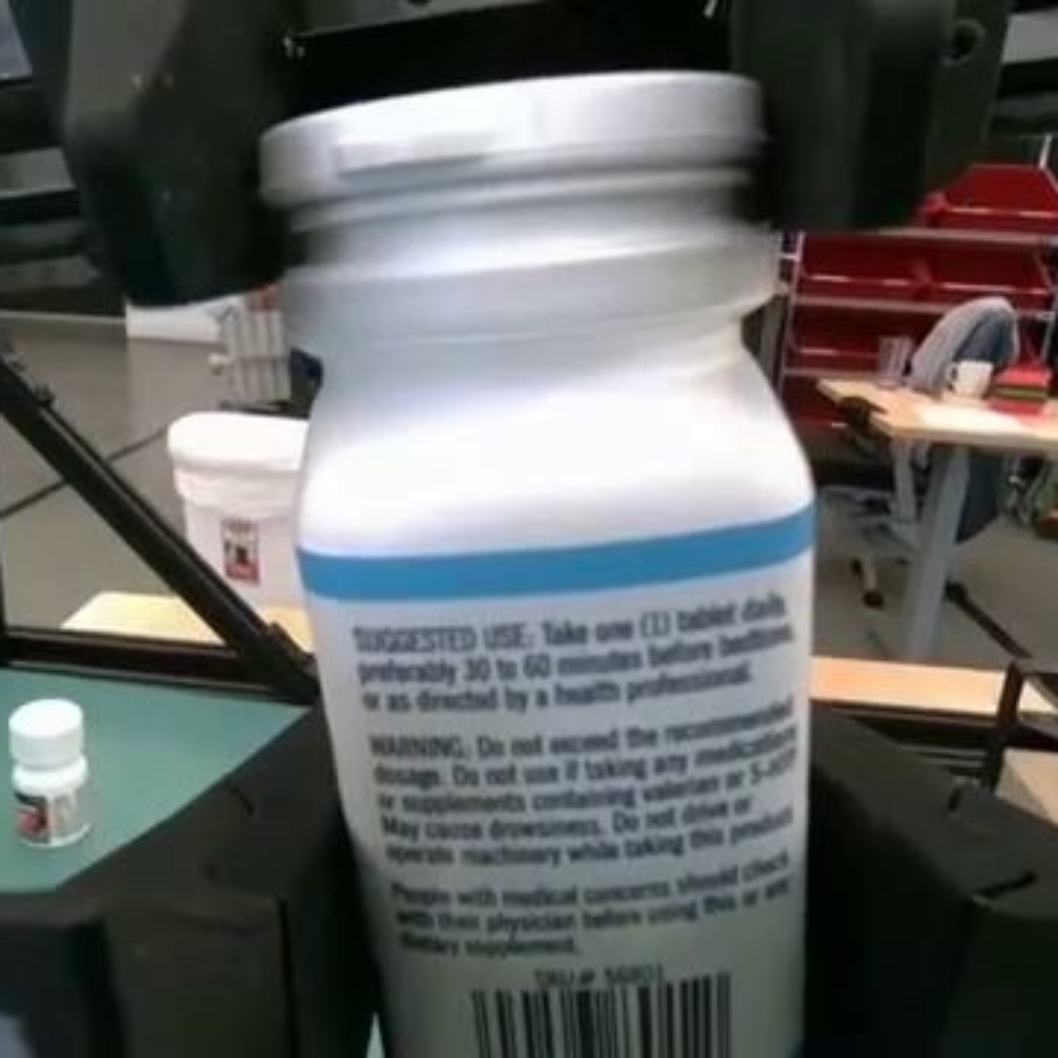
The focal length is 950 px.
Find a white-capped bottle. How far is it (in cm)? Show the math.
Pixel: (48, 721)
Edge pixels: (44, 700), (55, 846)
Size in pixels = sqrt((55 - 44)^2 + (846 - 700)^2) = 146 px
Physical size: about 7.3 cm
Distance = focal length * physical size / size in pixels = 950 * 7.3 / 146 = 47.5 cm
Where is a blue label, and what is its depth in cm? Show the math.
Pixel: (551, 571)
Edge pixels: (304, 583), (811, 539)
Size in pixels = sqrt((811 - 304)^2 + (583 - 539)^2) = 509 px
Physical size: about 3.6 cm
Distance = focal length * physical size / size in pixels = 950 * 3.6 / 509 = 6.7 cm
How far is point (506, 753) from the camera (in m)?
0.07
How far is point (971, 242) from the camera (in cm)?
373.0
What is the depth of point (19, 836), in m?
0.47
